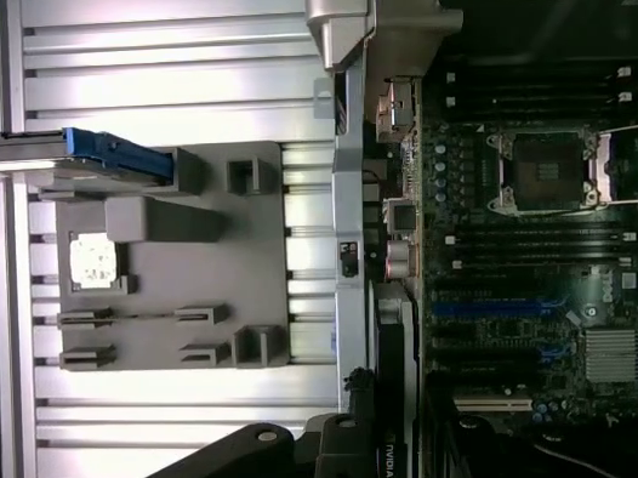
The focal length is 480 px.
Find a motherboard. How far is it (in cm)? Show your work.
Position in the image: (569, 227)
Edge pixels: (569, 113), (569, 421)
Apparent size = 421 - 113 = 308 px
Physical size ≈ 26.6 cm
Distance = focal length × physical size / apparent size = 480 × 26.6 / 308 = 41.5 cm
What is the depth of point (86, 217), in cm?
45.0
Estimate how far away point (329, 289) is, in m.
0.445
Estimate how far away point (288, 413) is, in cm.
45.1
